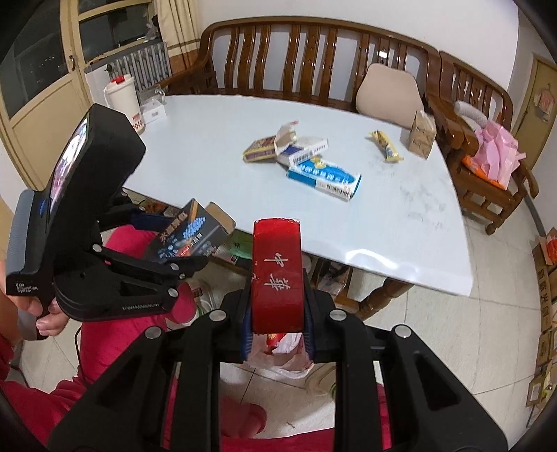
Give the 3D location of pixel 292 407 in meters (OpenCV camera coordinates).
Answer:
(0.046, 0.595, 0.501)

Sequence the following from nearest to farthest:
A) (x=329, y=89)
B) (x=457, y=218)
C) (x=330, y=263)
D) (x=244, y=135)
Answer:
(x=457, y=218) → (x=244, y=135) → (x=330, y=263) → (x=329, y=89)

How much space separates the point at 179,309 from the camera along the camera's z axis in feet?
1.44

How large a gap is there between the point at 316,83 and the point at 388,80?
1.587ft

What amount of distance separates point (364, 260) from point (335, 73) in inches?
54.33

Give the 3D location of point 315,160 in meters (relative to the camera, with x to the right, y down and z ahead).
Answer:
(0.064, -0.110, 0.358)

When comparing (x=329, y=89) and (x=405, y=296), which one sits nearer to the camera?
(x=405, y=296)

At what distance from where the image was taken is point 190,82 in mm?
1187

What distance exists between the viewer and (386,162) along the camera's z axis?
39.6 centimetres

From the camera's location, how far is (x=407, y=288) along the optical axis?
0.36 metres

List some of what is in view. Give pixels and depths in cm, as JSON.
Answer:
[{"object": "wrapper", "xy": [385, 145], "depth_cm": 40.7}, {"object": "table", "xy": [400, 223], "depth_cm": 29.9}]

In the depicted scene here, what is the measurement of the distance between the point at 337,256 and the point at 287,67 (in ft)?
4.60

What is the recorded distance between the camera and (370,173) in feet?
1.22

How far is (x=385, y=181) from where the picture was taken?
35.7 cm

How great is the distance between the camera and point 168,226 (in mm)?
196

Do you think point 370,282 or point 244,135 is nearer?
point 244,135

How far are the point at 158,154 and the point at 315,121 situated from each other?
1.289 feet

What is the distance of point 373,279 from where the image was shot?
0.79 meters
